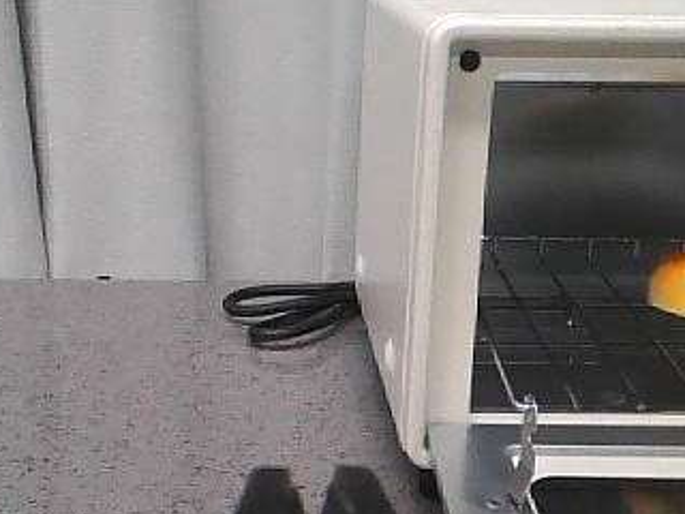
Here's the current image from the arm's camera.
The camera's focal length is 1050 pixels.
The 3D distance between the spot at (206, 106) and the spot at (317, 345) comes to 0.19m.
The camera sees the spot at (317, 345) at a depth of 0.60m.
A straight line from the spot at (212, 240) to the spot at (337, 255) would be 0.09m long.
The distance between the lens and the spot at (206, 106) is 0.69m.
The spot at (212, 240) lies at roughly 0.72m from the camera.
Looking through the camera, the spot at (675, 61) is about 0.38m away.
